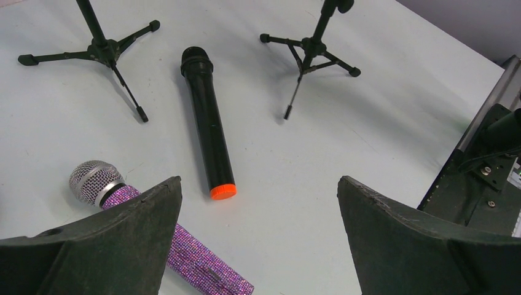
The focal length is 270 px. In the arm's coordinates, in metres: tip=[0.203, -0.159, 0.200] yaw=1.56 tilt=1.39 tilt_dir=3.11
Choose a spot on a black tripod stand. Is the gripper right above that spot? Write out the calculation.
Black tripod stand: at (105, 49)
Spot straight below the gripper: (237, 243)
Gap right in the image: about -0.207 m
Gap up in the image: about 0.256 m
Image right, in the arm's axes = (cos(yaw), sin(yaw)) = (cos(1.56), sin(1.56)) = (0.011, 1.000)
Image up, in the arm's axes = (-sin(yaw), cos(yaw)) = (-1.000, 0.011)
Move = gap right * image right + gap up * image up = -0.207 * (0.011, 1.000) + 0.256 * (-1.000, 0.011) = (-0.258, -0.204) m
Goal = tip + move = (0.203, -0.159) + (-0.258, -0.204) = (-0.055, -0.363) m
Length of the move = sqrt((-0.258)^2 + (-0.204)^2) = 0.329 m
Lined up (within 0.02 m)? 0.329 >= 0.02, so no
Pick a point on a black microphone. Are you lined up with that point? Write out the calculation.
Black microphone: at (196, 64)
Spot straight below the gripper: (237, 243)
Gap right in the image: about -0.076 m
Gap up in the image: about 0.246 m
Image right, in the arm's axes = (cos(yaw), sin(yaw)) = (cos(1.56), sin(1.56)) = (0.011, 1.000)
Image up, in the arm's axes = (-sin(yaw), cos(yaw)) = (-1.000, 0.011)
Move = gap right * image right + gap up * image up = -0.076 * (0.011, 1.000) + 0.246 * (-1.000, 0.011) = (-0.247, -0.073) m
Goal = tip + move = (0.203, -0.159) + (-0.247, -0.073) = (-0.044, -0.232) m
Length of the move = sqrt((-0.247)^2 + (-0.073)^2) = 0.258 m
Lined up (within 0.02 m)? 0.258 >= 0.02, so no
